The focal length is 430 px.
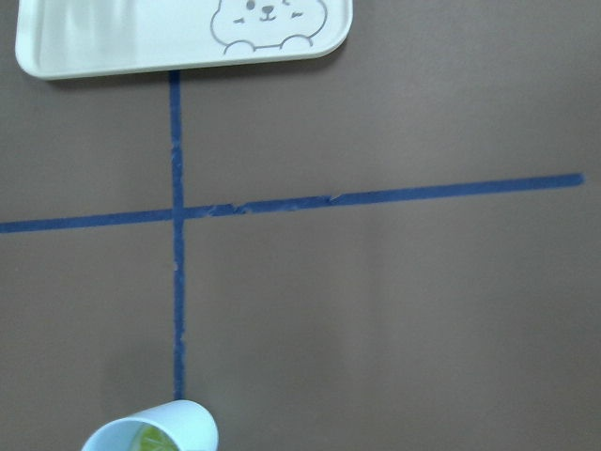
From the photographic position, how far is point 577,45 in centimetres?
34.3

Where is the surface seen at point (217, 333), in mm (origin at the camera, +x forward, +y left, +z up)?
(352, 68, -88)

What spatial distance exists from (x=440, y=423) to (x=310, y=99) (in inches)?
10.81

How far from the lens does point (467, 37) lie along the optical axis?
0.356 m

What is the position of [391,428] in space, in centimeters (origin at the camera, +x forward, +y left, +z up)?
(32.6, -6.7, -15.4)

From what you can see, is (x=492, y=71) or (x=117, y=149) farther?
(x=117, y=149)

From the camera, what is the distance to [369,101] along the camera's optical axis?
0.360m

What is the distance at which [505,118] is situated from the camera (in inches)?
13.52

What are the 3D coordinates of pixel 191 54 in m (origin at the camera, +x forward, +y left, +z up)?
(0.383, 0.098, 0.150)

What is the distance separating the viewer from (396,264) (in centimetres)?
34.0

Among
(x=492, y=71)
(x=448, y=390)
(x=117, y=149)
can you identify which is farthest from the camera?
(x=117, y=149)

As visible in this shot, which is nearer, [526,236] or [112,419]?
[526,236]

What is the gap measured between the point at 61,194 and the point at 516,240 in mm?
383

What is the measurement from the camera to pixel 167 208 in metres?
0.371

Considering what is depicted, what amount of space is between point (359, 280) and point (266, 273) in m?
0.075

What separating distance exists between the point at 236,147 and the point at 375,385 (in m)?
0.223

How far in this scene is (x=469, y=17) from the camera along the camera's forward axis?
358 millimetres

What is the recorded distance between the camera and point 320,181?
1.170ft

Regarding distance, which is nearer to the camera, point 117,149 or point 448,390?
point 448,390

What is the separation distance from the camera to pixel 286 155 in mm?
363

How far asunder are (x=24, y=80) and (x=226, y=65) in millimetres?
197

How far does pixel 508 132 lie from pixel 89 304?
37.2 centimetres

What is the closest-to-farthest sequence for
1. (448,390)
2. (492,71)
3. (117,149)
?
1. (448,390)
2. (492,71)
3. (117,149)
